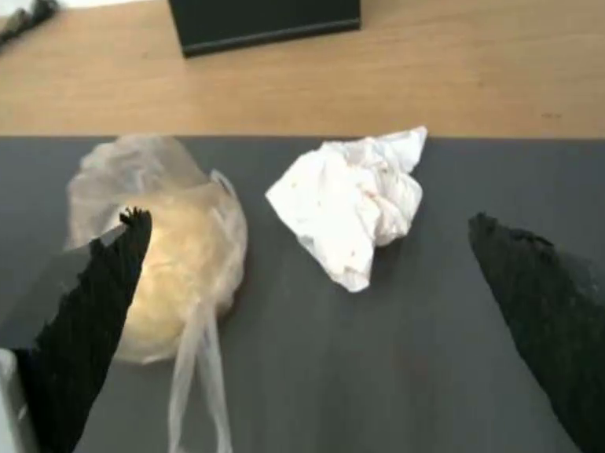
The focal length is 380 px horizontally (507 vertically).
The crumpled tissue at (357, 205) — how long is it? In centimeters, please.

11.7 centimetres.

